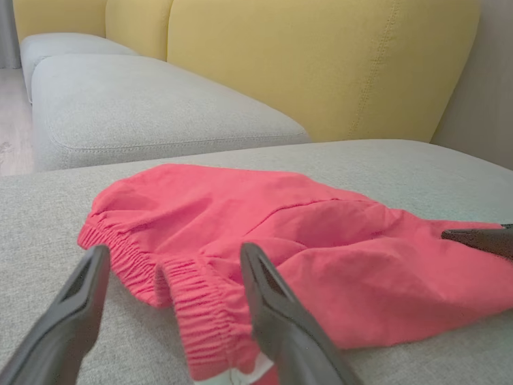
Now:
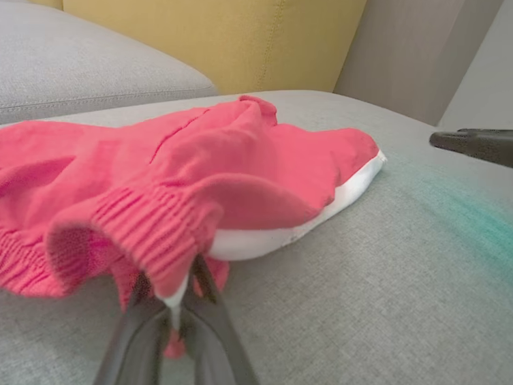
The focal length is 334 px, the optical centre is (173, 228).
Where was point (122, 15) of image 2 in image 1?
[221, 66]
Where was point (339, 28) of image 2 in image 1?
[439, 80]
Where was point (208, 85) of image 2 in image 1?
[301, 131]
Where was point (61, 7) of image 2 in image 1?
[165, 59]
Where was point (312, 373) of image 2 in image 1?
[397, 379]
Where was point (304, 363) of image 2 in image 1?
[391, 371]
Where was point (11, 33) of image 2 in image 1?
[129, 84]
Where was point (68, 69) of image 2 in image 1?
[177, 116]
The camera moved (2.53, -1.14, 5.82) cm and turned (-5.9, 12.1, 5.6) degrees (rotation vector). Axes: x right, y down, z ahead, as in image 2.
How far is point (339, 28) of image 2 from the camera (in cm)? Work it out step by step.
In image 1: (439, 80)
Lens distortion: too large to triangulate
Depth by eye: about 70.7 cm
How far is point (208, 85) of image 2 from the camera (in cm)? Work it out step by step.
In image 1: (301, 131)
Lens distortion: small
With the camera's turn undone = (301, 131) rotated by (5.9, -12.1, -5.6) degrees = (217, 90)
Disparity in x = 217 - 208 = 9 px, too small to triangulate
Depth by eye: about 67.2 cm
